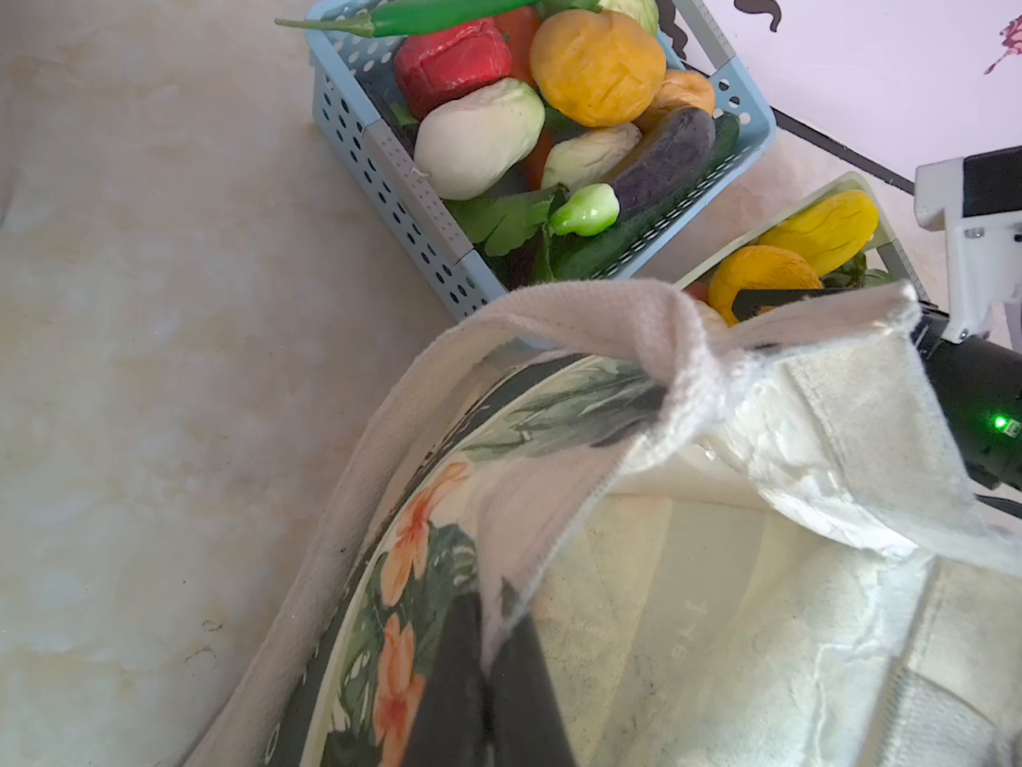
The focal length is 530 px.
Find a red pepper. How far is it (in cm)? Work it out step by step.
Location: (448, 62)
Edge pixels: (400, 86), (501, 34)
Apparent size = √((501 − 400)² + (86 − 34)²) = 114 px
Physical size ≈ 7.2 cm
Depth = focal length × physical size / apparent size = 530 × 7.2 / 114 = 33.5 cm
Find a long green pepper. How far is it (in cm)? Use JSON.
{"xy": [406, 16], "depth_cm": 28.7}
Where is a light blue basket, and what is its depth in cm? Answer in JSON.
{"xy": [348, 115], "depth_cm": 29.4}
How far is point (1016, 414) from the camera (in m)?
0.24
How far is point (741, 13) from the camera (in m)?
0.50
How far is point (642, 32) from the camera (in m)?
0.33
